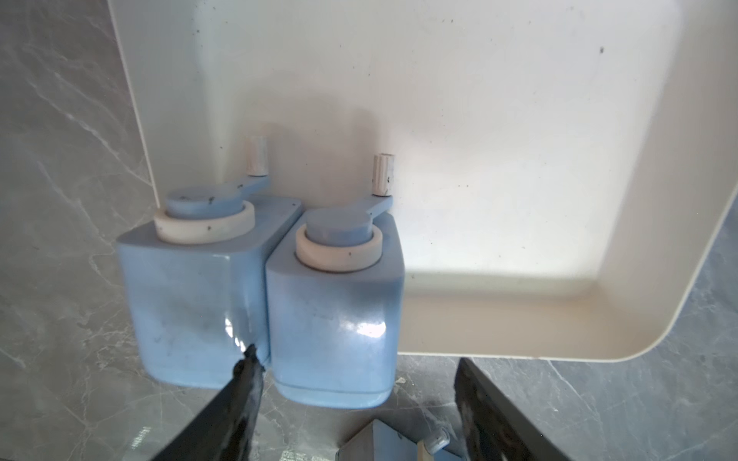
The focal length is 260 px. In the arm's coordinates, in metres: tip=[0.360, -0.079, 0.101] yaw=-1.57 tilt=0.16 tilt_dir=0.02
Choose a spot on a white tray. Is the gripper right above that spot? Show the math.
White tray: at (554, 116)
Where the gripper would land: (361, 359)
Error right in the picture ≈ 0.108 m
Error up in the picture ≈ 0.087 m
Picture right, in the arm's axes = (cos(yaw), sin(yaw)) = (cos(-1.57), sin(-1.57)) = (0.001, -1.000)
Picture up, in the arm's axes = (-sin(yaw), cos(yaw)) = (1.000, 0.001)
Move = error right * picture right + error up * picture up = 0.108 * (0.001, -1.000) + 0.087 * (1.000, 0.001) = (0.087, -0.108) m
Target = tip + move = (0.360, -0.079) + (0.087, -0.108) = (0.447, -0.187) m
Distance to move = sqrt(0.087^2 + (-0.108)^2) = 0.139 m
Lined up (within 0.02 m)? 0.139 >= 0.02, so no
